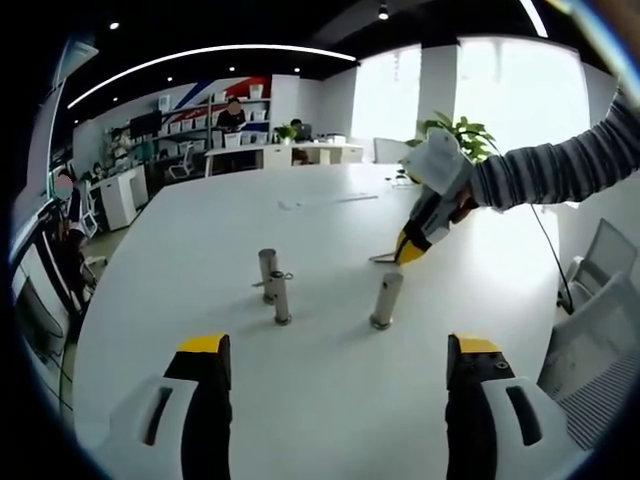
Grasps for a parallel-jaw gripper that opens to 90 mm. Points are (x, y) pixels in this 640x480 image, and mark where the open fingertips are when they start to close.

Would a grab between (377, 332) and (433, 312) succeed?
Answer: No

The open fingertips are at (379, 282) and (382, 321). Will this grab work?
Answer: Yes

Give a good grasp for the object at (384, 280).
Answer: [[365, 294], [407, 308]]

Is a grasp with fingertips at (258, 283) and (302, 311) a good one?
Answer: Yes

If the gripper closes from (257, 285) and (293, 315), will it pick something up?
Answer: Yes

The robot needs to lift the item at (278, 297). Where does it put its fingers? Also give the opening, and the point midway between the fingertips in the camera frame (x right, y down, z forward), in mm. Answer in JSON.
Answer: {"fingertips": [[243, 313], [301, 288]], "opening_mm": 66, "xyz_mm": [-59, 55, 197]}

